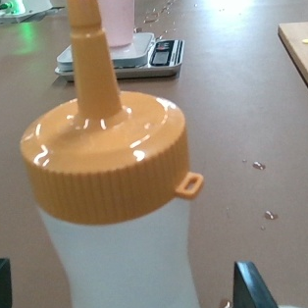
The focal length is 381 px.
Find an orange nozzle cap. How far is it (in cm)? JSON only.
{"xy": [107, 152], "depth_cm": 10.3}
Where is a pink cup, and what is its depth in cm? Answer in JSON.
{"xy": [116, 14], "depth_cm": 58.9}
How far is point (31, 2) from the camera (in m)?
1.118
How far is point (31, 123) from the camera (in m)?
0.493
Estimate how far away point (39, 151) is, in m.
0.109
